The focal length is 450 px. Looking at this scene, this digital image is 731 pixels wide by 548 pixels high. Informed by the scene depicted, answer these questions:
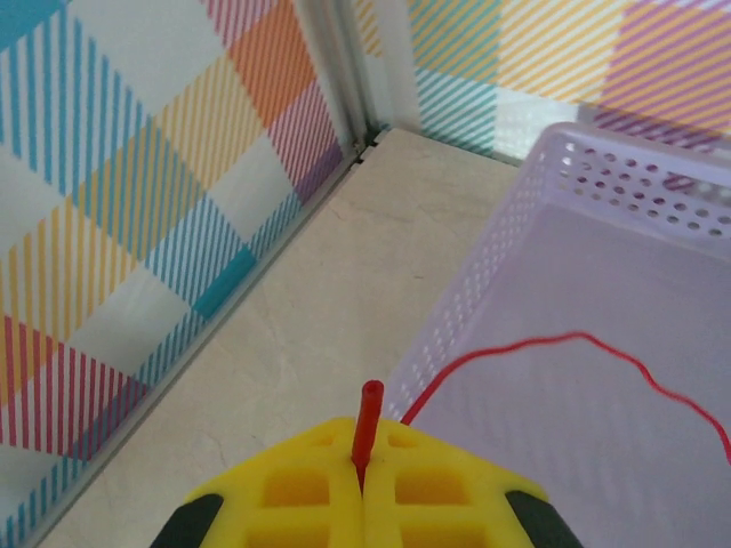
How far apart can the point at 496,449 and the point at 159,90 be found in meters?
0.366

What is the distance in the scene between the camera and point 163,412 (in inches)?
15.47

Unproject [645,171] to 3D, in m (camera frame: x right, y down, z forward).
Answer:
(0.219, -0.079, 0.339)

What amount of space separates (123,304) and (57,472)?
172 millimetres

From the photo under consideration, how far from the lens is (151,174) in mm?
364

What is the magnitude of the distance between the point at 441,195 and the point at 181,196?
0.246 metres

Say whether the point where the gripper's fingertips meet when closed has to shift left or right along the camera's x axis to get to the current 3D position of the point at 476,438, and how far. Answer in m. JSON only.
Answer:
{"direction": "right", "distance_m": 0.085}

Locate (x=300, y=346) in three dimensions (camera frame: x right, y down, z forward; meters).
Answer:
(-0.051, 0.063, 0.398)

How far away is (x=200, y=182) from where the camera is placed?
40.7 centimetres

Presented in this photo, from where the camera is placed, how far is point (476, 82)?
1.350 feet

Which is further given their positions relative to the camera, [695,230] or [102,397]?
[102,397]

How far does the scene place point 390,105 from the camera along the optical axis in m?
0.505

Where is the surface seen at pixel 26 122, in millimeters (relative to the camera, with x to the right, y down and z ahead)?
(-208, -96, 278)

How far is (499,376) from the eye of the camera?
0.344 meters

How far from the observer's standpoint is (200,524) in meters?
0.056

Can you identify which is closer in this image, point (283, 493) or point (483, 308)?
point (283, 493)

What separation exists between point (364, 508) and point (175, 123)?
37.2cm

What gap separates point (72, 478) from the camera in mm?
427

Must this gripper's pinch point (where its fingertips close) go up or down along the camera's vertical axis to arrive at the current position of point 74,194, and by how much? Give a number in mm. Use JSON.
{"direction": "up", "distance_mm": 93}

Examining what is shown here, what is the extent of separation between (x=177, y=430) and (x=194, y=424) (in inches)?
0.64

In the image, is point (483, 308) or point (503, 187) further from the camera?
point (503, 187)

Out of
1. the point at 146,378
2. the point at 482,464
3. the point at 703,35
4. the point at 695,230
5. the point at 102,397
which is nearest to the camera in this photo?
the point at 482,464

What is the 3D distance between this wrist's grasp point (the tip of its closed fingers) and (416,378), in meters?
0.222

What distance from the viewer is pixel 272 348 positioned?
40.2cm

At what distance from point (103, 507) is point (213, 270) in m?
0.228

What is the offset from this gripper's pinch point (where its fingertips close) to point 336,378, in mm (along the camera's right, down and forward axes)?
(-20, 51, 282)

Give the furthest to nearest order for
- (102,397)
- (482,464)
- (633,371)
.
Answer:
(102,397)
(633,371)
(482,464)
